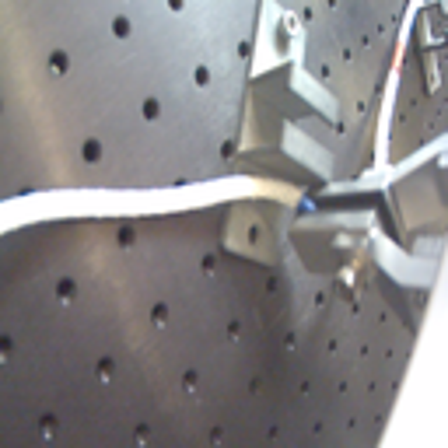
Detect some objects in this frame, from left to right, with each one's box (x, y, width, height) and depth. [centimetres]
- white cable: [0, 175, 301, 59]; 9.6 cm
- gray metal bracket: [220, 0, 120, 266]; 13.3 cm
- metal screw: [280, 10, 21, 28]; 15.6 cm
- white cable: [374, 0, 50, 172]; 21.0 cm
- gray metal bracket: [416, 10, 25, 84]; 25.5 cm

